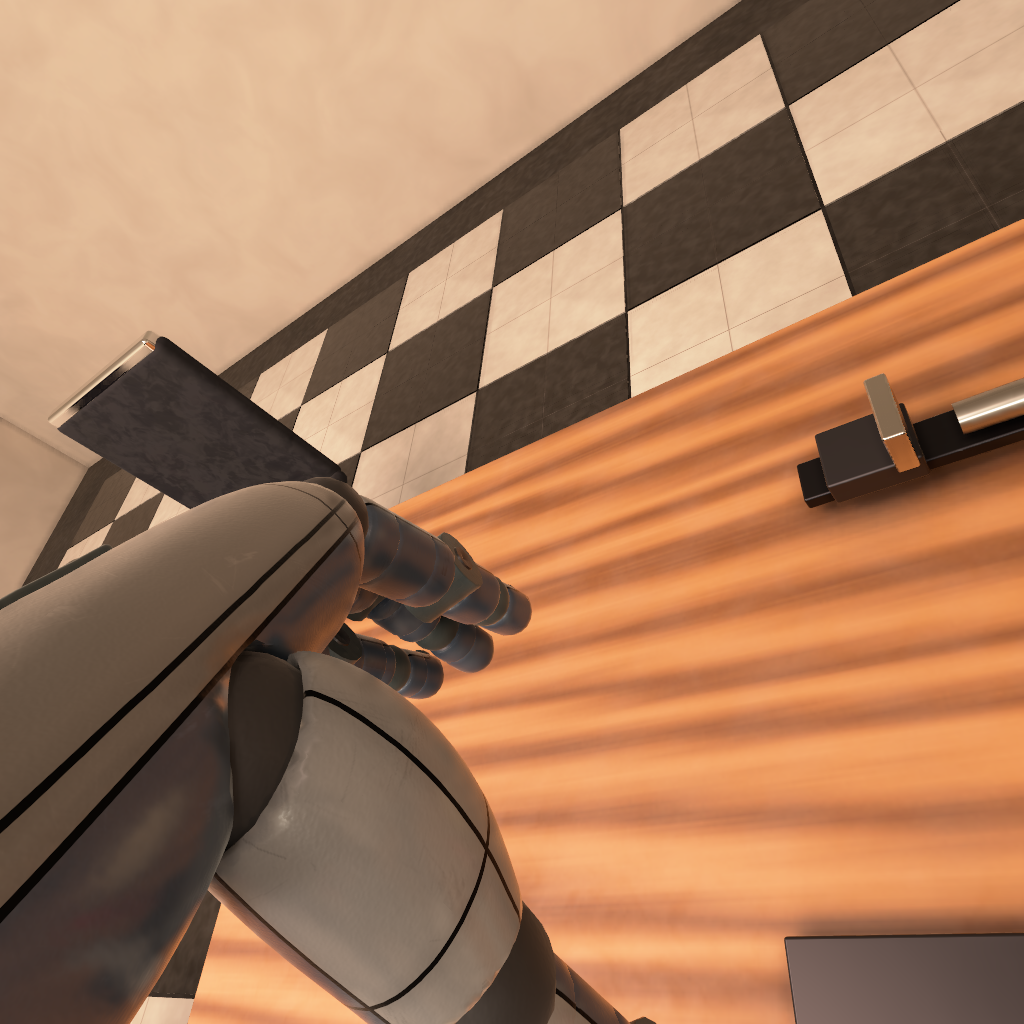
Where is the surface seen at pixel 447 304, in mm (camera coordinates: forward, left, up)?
(3085, 277, 892)

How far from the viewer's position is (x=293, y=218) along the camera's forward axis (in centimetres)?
382.2

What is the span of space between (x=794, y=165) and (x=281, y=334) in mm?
3191

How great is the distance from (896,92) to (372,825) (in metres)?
2.498

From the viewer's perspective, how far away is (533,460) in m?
0.775

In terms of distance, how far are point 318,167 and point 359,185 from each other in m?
0.211

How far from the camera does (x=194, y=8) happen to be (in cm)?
307.0

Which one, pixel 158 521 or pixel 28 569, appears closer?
pixel 158 521

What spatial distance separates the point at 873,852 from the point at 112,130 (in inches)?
169.81

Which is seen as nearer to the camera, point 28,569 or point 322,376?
point 322,376

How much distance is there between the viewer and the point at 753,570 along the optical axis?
1.755 feet

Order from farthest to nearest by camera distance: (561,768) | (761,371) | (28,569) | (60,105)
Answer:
(28,569)
(60,105)
(761,371)
(561,768)

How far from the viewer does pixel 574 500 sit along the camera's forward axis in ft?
2.295

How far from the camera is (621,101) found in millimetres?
3108

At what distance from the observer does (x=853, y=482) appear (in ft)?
1.577

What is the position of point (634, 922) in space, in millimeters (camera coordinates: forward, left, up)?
(453, -77, -259)

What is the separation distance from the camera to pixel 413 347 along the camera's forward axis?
3.067 m

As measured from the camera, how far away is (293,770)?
0.247 ft

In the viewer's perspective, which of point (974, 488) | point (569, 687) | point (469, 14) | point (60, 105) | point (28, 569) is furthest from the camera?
point (28, 569)

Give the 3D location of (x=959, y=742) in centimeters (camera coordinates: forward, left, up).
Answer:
(39.7, -24.7, -12.7)

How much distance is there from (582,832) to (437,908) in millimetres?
468

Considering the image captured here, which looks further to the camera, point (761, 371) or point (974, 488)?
point (761, 371)

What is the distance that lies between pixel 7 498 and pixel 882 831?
607.1 cm
